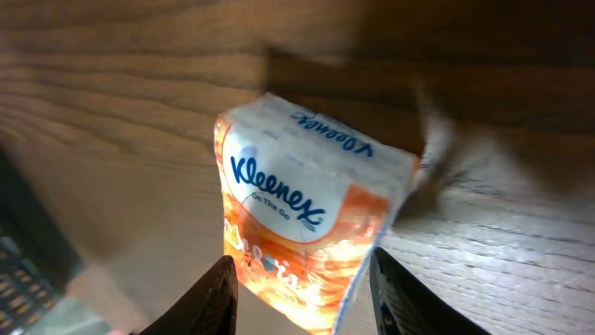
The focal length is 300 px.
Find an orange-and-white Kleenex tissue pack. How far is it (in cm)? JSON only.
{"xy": [317, 181], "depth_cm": 7.3}
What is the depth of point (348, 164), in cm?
7.4
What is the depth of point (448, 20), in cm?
6.5
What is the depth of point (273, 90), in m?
0.099
